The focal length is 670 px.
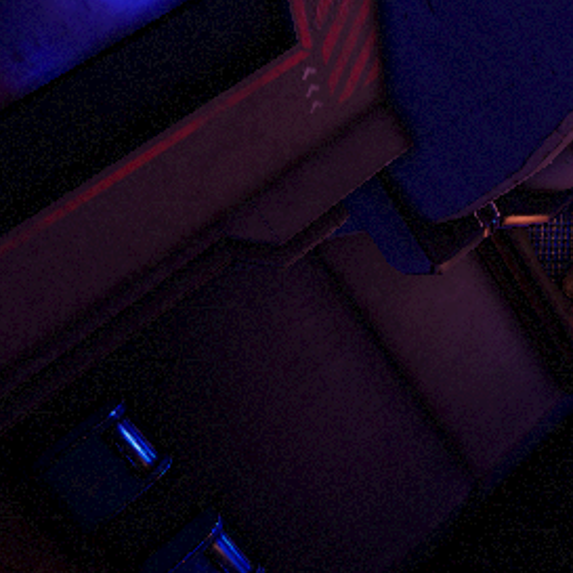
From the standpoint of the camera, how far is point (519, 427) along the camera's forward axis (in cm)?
946

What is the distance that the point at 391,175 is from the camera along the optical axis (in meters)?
3.20

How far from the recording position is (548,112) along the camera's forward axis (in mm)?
2080

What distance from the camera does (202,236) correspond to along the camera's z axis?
8.51 ft

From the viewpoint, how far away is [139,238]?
7.93 ft

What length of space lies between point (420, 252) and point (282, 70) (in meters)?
1.34

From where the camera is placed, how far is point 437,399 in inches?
357

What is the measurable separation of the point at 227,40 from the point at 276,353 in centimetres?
634

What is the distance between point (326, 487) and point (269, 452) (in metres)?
0.92

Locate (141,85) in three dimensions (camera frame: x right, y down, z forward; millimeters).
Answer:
(-438, -628, 2168)

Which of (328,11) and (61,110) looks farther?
(328,11)

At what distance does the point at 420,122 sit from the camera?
2717 millimetres

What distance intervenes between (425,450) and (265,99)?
24.5 ft

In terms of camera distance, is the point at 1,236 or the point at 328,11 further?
the point at 328,11

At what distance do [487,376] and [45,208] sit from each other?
8184 millimetres

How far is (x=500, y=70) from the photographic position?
7.03ft

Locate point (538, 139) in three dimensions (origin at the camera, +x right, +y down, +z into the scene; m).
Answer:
(0.86, -0.50, 2.21)

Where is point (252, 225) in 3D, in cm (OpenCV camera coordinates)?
(-12, -24, 265)

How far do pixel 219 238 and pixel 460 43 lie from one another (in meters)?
1.12

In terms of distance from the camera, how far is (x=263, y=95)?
239cm
